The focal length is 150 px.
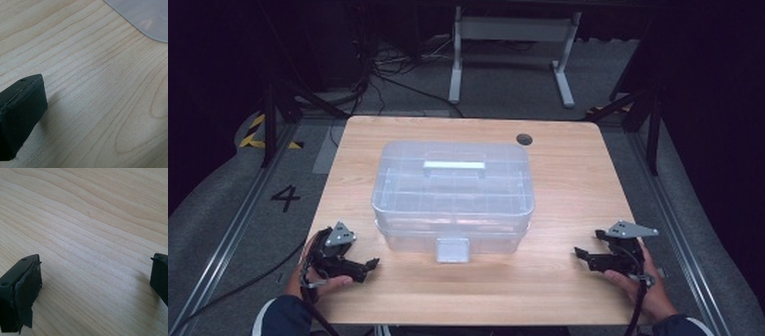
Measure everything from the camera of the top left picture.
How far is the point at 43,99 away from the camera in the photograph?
90 mm

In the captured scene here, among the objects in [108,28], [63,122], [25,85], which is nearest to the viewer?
[25,85]

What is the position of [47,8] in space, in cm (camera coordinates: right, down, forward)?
(-3.1, -6.5, 13.6)

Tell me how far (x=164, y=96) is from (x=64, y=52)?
0.254ft

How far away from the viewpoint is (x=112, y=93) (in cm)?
10.0

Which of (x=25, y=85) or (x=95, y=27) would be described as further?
(x=95, y=27)

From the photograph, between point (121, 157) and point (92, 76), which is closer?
point (121, 157)

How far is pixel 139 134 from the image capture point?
8.8 cm

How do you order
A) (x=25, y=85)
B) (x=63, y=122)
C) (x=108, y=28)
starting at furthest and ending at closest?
(x=108, y=28) > (x=63, y=122) > (x=25, y=85)

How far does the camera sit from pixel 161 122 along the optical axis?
0.09m

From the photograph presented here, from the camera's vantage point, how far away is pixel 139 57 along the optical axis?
107 mm

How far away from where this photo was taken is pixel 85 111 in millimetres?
98

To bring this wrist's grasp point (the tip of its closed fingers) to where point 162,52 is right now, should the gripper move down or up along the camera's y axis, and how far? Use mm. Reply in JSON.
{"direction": "up", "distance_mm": 25}

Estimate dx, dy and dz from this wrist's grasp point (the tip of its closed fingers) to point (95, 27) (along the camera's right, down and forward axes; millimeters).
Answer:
(-18, -47, 13)

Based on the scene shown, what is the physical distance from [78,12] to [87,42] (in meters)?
0.03

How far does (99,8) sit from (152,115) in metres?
0.10

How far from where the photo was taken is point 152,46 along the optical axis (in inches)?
4.28

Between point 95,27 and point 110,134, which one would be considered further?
point 95,27

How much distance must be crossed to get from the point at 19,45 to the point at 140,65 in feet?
0.30

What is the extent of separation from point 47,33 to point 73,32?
2.1 centimetres

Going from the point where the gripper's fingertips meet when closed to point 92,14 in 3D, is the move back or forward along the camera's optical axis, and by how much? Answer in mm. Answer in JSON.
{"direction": "forward", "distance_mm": 19}

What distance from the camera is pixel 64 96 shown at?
10.4 cm

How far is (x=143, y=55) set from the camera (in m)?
0.11

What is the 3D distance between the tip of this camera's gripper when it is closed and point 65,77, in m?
0.04

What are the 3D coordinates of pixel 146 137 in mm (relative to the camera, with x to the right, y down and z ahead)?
(37, 32, 86)

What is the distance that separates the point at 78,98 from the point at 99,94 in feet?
0.04

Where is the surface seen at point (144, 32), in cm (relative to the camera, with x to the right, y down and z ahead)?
(4.7, -4.1, 11.4)
